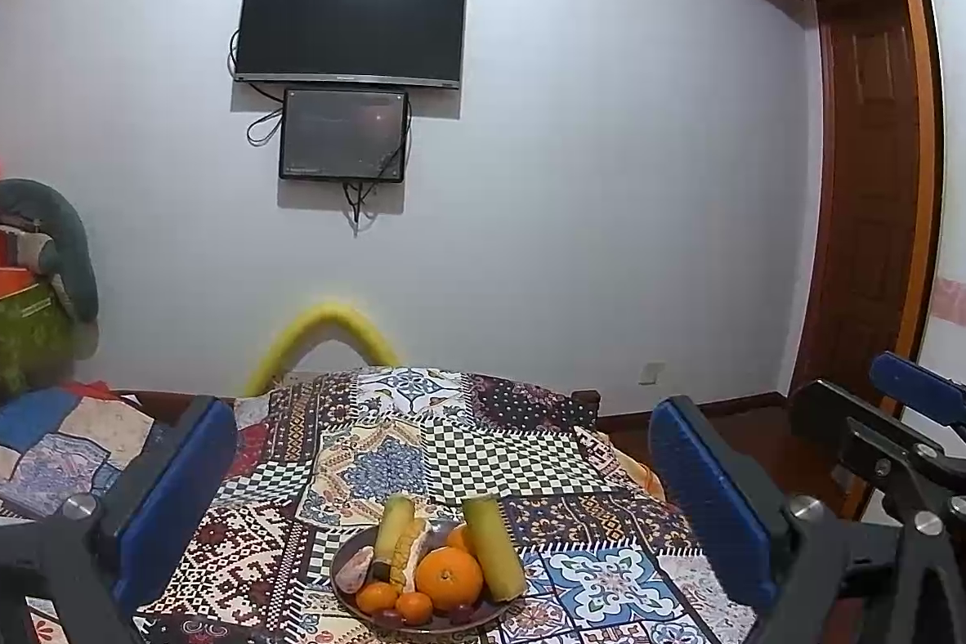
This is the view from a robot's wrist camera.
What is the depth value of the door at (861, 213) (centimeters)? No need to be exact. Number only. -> 158
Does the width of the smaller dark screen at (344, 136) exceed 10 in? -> Yes.
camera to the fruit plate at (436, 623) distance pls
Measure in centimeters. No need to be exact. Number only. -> 37
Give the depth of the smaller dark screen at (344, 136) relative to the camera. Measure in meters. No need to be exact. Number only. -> 1.50
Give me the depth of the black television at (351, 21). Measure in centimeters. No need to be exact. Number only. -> 145
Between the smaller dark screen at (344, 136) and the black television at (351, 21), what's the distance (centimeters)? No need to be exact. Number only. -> 38
